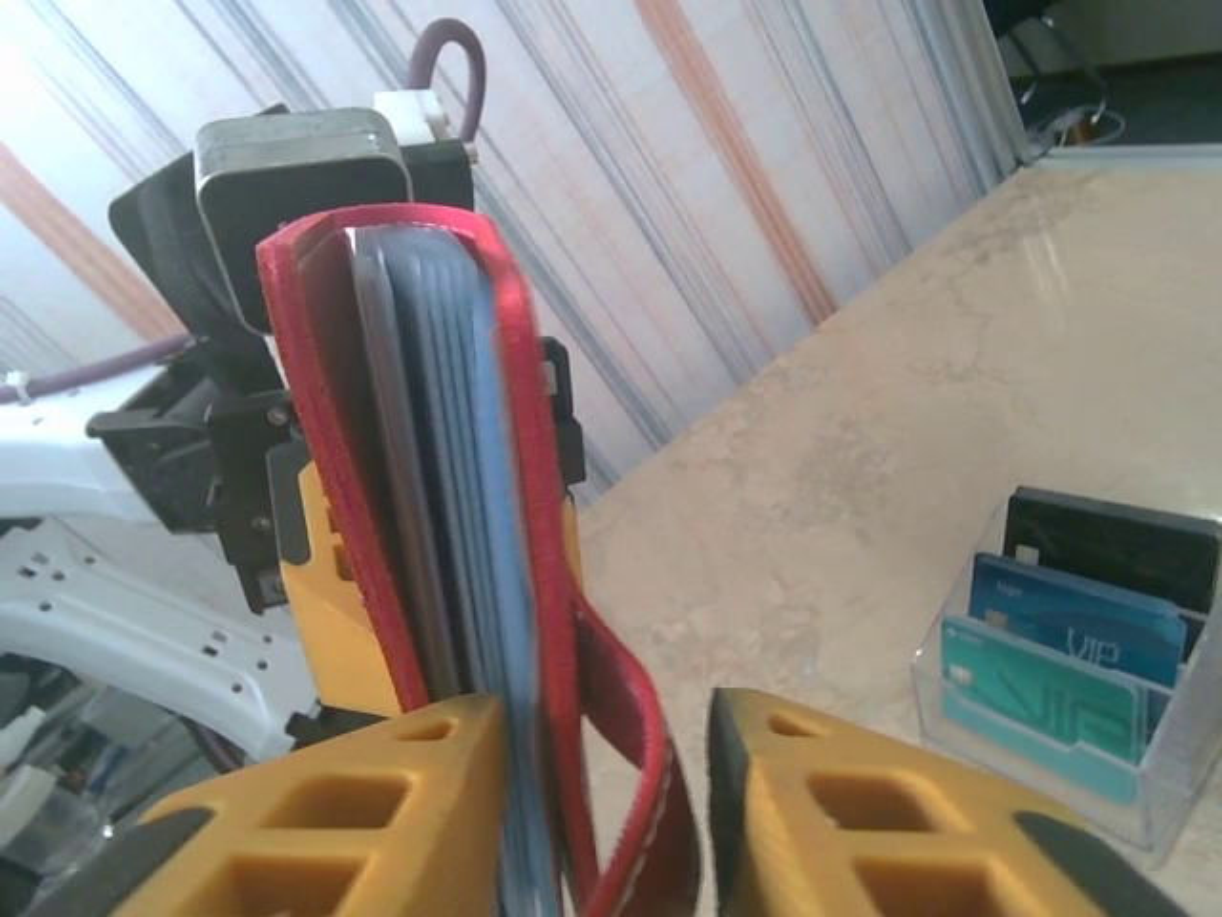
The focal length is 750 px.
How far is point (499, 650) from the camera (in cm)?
8.4
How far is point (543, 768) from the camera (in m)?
0.09
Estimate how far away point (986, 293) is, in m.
0.63
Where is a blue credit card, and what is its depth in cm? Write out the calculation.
Location: (1117, 629)
Opposite edges: (1065, 653), (1086, 579)
Size in pixels = √((1086 − 1065)² + (653 − 579)²) = 77 px
Actual size ≈ 3.4 cm
Depth = focal length × actual size / size in pixels = 750 × 3.4 / 77 = 33.1 cm
